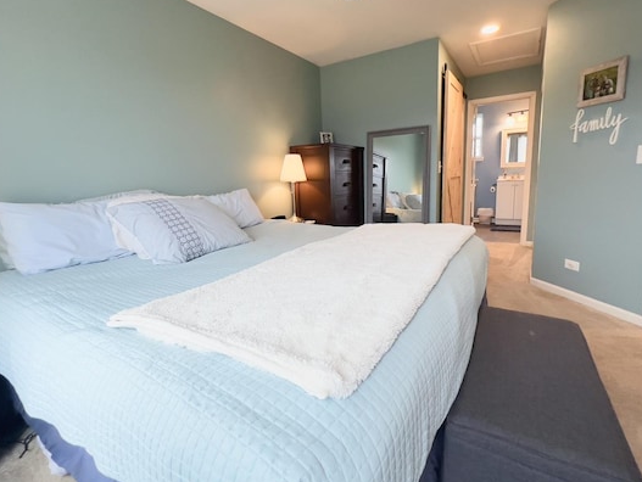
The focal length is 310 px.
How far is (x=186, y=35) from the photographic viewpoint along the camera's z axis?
2.41 m

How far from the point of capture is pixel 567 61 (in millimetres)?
2422

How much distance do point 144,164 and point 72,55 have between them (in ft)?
2.32

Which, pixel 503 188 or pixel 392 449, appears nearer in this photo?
pixel 392 449

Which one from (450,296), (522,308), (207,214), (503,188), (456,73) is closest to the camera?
(450,296)

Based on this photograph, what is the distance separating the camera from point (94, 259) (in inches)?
61.5

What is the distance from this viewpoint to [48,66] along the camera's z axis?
1.75 meters

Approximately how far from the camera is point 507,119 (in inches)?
230

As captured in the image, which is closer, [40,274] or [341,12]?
[40,274]

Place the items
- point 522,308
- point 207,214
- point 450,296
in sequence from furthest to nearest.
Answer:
1. point 522,308
2. point 207,214
3. point 450,296

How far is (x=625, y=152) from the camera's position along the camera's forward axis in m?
2.08

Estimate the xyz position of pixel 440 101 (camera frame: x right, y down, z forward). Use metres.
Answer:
(1.29, -1.51, 3.23)

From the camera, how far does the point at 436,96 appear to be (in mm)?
3179

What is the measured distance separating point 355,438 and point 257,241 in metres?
1.49

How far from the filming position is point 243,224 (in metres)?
2.38

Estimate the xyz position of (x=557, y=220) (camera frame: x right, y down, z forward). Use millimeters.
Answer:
(2075, -183, 2642)

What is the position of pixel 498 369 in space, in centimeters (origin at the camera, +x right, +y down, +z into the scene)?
(59, 42, 102)

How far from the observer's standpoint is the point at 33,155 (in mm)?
1735

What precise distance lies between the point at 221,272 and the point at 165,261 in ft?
1.29

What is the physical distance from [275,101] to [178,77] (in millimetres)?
1088

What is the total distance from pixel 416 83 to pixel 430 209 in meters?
1.39

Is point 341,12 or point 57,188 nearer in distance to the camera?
point 57,188

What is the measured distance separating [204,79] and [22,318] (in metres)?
2.17
